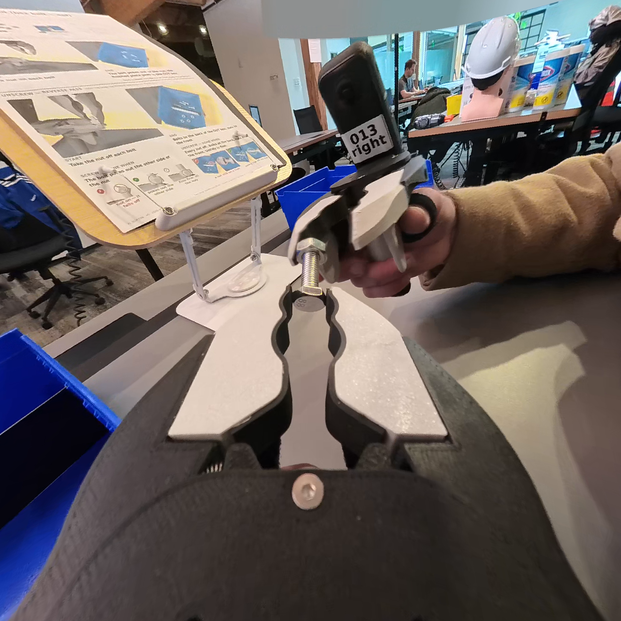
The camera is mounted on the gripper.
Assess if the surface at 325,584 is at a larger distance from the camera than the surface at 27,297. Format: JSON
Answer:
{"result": false}
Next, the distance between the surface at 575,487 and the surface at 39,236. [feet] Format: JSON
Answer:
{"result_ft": 10.8}
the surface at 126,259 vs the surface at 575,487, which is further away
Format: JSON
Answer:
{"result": "surface at 126,259"}
